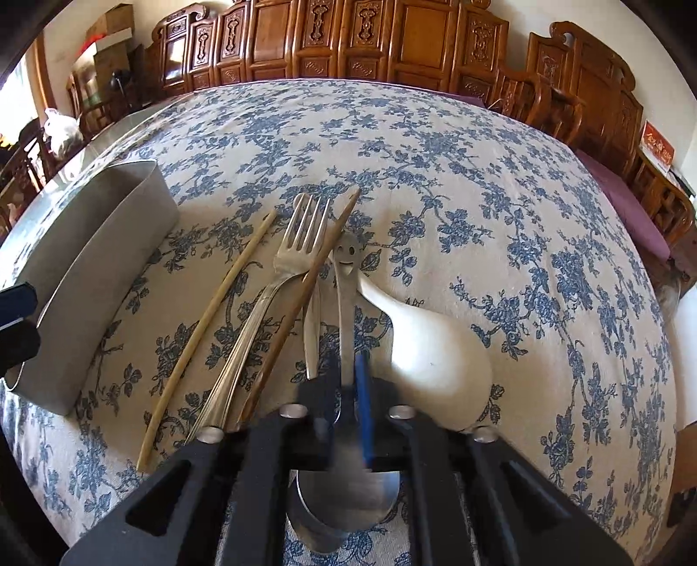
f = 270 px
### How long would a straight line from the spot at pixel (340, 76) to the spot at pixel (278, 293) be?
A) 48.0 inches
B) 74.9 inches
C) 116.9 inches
A

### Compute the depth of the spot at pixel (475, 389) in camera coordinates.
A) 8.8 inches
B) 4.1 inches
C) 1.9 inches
B

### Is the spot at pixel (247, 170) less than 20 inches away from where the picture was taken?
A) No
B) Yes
B

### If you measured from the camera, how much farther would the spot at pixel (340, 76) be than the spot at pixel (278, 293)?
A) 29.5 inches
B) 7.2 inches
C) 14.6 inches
A

